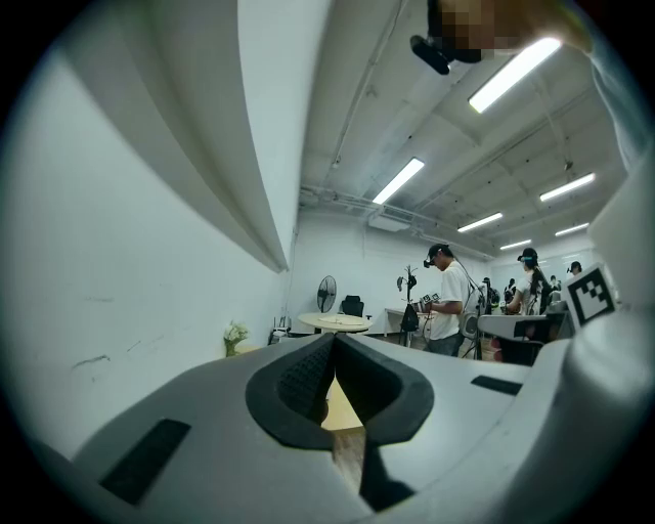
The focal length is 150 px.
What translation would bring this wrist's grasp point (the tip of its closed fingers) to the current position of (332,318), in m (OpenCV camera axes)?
(0.031, 0.708, 1.827)

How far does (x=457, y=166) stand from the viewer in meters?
2.024

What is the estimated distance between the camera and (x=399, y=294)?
381.4 centimetres

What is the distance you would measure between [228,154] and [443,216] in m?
5.200

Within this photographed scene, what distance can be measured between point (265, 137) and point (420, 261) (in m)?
4.716

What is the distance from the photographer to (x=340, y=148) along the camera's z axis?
1.743 meters

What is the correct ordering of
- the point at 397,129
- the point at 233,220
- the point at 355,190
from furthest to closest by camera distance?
the point at 355,190 → the point at 397,129 → the point at 233,220

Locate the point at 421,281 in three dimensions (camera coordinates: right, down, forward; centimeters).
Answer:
(261.2, 61.2, 399.3)

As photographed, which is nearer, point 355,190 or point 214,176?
point 214,176

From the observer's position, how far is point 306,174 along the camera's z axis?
2437 millimetres

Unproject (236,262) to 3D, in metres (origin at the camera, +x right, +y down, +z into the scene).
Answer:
(-0.462, 0.010, 0.709)

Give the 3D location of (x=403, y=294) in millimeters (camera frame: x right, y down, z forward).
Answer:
(1986, 902, 3835)

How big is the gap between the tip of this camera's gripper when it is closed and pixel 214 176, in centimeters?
55.3

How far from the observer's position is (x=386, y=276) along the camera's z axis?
3.826m

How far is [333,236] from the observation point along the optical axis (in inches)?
145.79

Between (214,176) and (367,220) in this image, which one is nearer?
(214,176)

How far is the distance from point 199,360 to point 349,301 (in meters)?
3.224

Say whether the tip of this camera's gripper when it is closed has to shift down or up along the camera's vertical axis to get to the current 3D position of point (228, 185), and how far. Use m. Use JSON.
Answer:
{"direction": "up", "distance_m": 0.319}

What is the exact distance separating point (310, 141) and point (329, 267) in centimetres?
253.3

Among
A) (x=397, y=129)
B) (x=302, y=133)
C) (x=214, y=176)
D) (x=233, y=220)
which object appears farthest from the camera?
(x=397, y=129)

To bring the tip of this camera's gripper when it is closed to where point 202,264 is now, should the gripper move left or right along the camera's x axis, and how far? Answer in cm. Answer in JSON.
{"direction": "left", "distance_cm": 41.1}

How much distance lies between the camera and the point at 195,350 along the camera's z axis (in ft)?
1.195

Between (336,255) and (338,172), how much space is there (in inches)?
72.14

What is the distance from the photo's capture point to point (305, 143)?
1821 millimetres

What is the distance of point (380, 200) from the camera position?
8.549ft

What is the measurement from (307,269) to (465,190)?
164.21 inches
